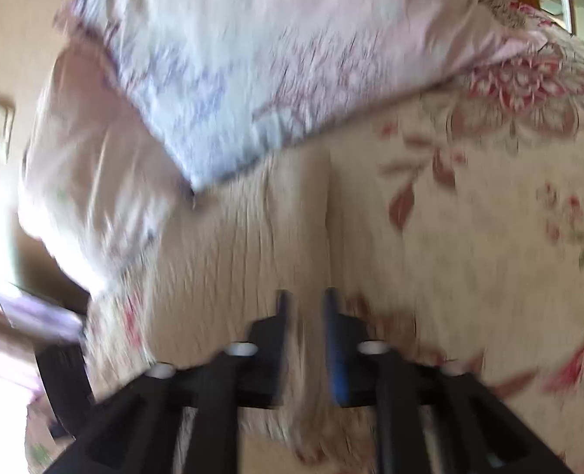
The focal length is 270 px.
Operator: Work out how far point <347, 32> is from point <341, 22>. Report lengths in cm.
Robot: 1 centimeter
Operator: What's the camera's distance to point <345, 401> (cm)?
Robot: 7 centimeters
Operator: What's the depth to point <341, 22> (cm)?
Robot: 16 centimeters
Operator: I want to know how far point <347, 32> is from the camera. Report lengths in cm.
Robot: 16 centimeters
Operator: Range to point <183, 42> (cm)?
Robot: 20 centimeters
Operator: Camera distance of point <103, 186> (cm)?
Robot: 33 centimeters
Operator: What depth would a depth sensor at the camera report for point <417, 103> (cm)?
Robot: 21 centimeters
